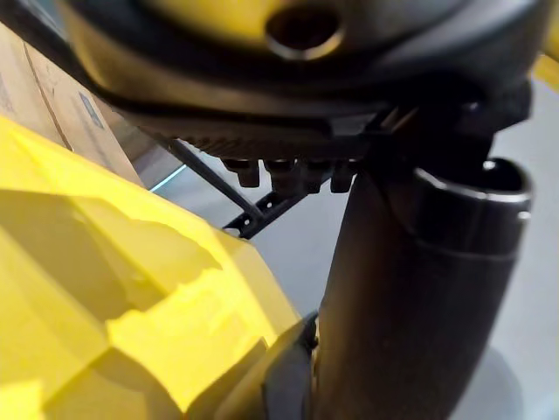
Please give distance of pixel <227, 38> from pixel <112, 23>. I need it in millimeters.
18 mm
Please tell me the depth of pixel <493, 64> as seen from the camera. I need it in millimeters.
44 mm
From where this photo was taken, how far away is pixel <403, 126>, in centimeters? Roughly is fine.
5 cm
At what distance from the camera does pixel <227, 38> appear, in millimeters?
42 mm
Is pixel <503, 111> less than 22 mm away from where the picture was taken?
no
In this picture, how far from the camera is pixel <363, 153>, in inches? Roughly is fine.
3 in
